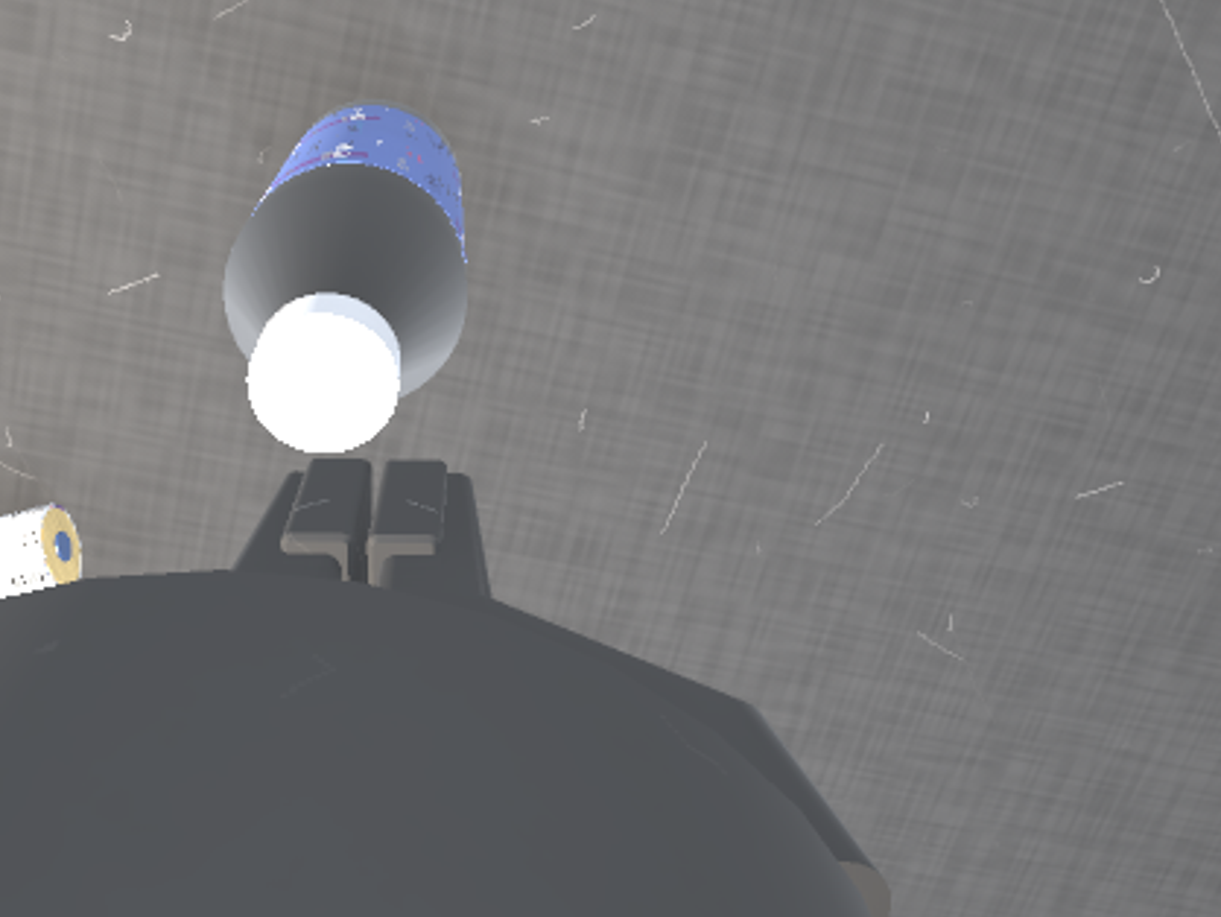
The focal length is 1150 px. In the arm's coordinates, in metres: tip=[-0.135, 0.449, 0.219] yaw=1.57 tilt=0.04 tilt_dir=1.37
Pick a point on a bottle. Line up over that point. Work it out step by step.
Bottle: pixel (349, 267)
Spot straight below the gripper: (426, 87)
Offset right in the picture: about -0.015 m
Offset up in the picture: about -0.018 m
Picture right, in the arm's axes = (cos(yaw), sin(yaw)) = (cos(1.57), sin(1.57)) = (0.001, 1.000)
Picture up, in the arm's axes = (-sin(yaw), cos(yaw)) = (-1.000, 0.001)
Move = offset right * picture right + offset up * picture up = -0.015 * (0.001, 1.000) + (-0.018) * (-1.000, 0.001) = (0.018, -0.015) m
Goal = tip + move = (-0.135, 0.449) + (0.018, -0.015) = (-0.117, 0.434) m
Distance to move = sqrt(0.018^2 + (-0.015)^2) = 0.023 m
Lined up to begin with (within 0.02 m)? 0.023 >= 0.02, so no
